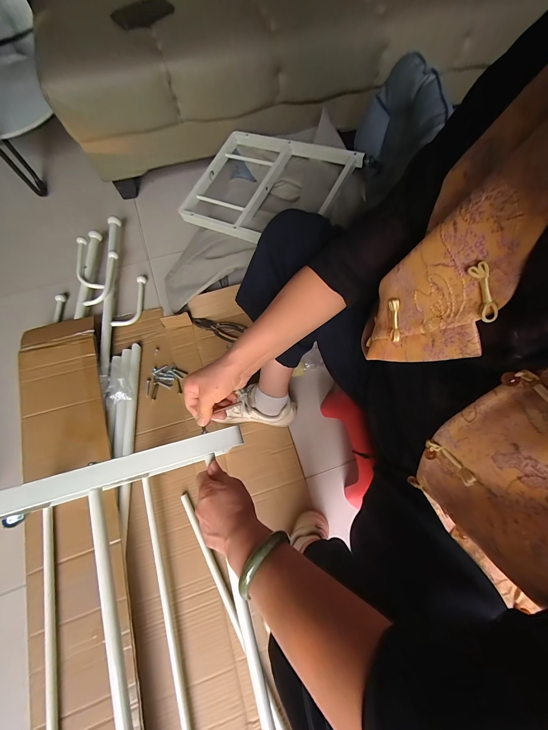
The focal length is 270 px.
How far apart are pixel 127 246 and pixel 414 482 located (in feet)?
3.32

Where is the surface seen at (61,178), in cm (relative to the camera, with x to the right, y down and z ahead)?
(-77.5, -68.1, 100.1)

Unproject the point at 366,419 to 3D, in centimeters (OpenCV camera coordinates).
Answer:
(17.0, 10.0, 50.2)

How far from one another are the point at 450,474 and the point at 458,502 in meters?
0.03

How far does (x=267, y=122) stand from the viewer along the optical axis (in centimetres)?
85.4

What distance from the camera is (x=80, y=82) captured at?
0.63m

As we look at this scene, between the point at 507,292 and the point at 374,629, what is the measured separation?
0.25m

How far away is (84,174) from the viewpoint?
100.4 centimetres

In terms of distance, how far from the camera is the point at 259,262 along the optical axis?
0.51 m

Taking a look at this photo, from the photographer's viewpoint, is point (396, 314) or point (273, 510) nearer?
point (396, 314)

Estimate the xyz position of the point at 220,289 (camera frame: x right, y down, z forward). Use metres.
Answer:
(-0.157, -0.222, 0.804)

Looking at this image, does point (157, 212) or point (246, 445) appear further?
point (157, 212)

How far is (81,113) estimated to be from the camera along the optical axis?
0.69 m

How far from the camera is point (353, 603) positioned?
219mm

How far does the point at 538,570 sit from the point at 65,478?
1.526 feet

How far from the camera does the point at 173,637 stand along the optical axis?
59.7cm

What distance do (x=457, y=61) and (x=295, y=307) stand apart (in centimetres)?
113.0

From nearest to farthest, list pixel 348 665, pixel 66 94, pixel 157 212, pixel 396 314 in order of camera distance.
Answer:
pixel 348 665 < pixel 396 314 < pixel 66 94 < pixel 157 212

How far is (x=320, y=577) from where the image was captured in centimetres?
24.3

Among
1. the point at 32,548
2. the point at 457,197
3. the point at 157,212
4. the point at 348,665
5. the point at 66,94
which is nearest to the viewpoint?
the point at 348,665

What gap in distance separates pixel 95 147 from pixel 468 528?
116.0 cm

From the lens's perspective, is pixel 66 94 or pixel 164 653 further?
pixel 66 94

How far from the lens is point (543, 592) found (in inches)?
6.24
